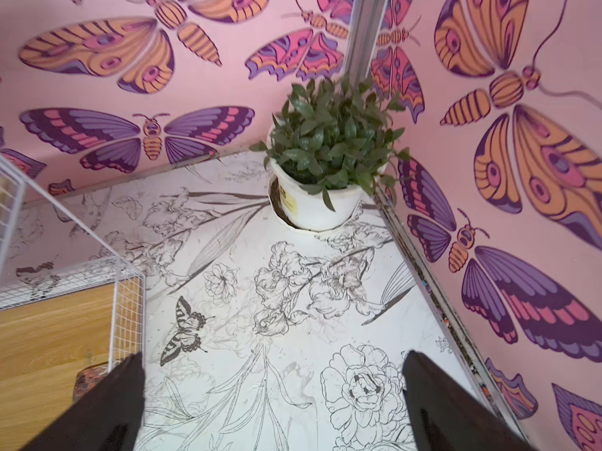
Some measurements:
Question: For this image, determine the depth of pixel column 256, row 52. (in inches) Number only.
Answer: 17.3

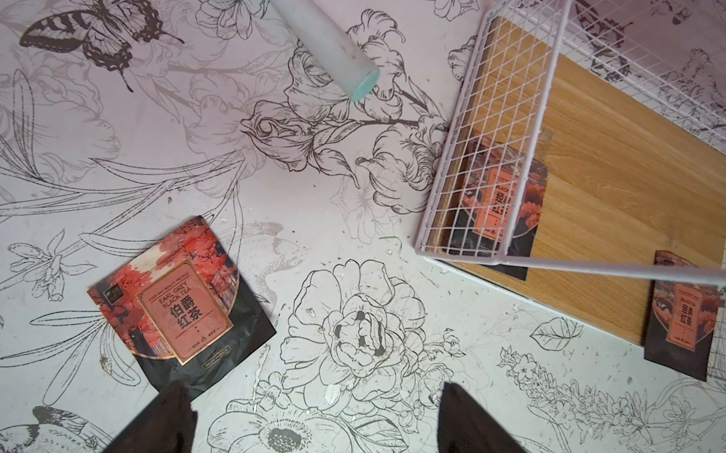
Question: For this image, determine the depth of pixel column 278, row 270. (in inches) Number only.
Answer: 8.6

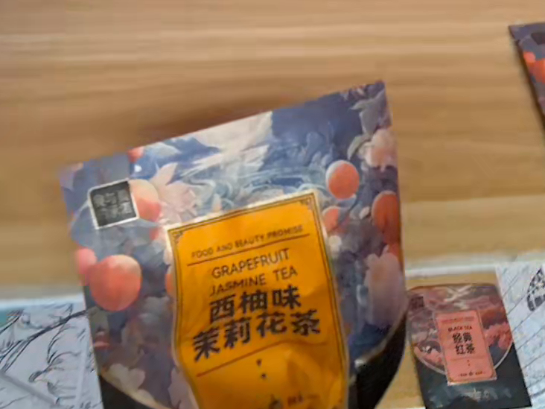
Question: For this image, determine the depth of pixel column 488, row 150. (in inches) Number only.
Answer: 6.5

